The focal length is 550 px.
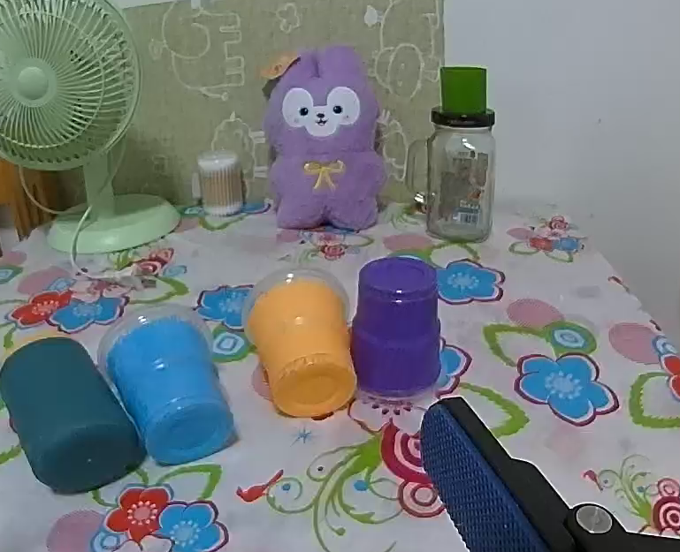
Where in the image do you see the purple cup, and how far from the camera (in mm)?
(397, 330), 342 mm

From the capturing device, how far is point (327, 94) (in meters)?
0.615

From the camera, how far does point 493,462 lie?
0.310 feet

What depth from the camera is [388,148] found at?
27.81 inches

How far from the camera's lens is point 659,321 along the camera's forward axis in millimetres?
811

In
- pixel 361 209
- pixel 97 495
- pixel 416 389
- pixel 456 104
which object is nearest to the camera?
pixel 97 495

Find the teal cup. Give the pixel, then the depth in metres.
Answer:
(70, 419), 0.260 metres

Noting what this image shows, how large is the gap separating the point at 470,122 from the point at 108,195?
0.439m

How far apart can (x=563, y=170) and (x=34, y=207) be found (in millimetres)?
762

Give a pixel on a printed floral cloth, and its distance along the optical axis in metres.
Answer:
[375,525], 0.266 metres

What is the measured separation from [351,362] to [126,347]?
0.455 feet

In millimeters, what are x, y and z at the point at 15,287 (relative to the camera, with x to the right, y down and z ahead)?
(-342, 16, 505)

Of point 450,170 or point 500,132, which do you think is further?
point 500,132

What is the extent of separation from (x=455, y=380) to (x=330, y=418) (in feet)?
0.318

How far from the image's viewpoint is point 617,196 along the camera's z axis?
0.727m

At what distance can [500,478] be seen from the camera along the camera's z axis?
90 millimetres

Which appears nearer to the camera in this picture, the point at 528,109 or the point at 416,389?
the point at 416,389

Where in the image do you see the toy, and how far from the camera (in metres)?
(322, 154), 0.608 metres

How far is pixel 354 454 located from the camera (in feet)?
1.031

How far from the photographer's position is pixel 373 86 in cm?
67.3

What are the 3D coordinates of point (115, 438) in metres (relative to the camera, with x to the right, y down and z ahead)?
(-0.120, 0.092, 0.273)

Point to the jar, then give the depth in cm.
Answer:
(461, 180), 57.3 cm
